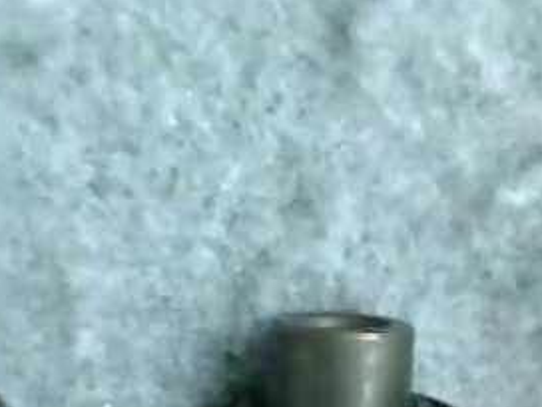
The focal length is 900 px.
Please tell me the depth of the point at x=303, y=384 as seen from the camera. Use meters. Roughly is fine. Format: JSON
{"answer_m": 0.11}

Measure how far the point at x=12, y=398 and the point at x=303, y=384 are from each other. Use meters. Roughly is fine. Format: JSON
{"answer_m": 0.04}

what is distance of the point at x=0, y=300 to the camera
Use meters. Roughly is fine. Format: JSON
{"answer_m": 0.12}

How far back from the lens is the point at x=172, y=234? Use meters. Roughly is fine. Format: JSON
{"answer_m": 0.12}

Depth of the point at x=299, y=106 from the viewer? Use meters. Roughly is fine. Format: JSON
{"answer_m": 0.12}

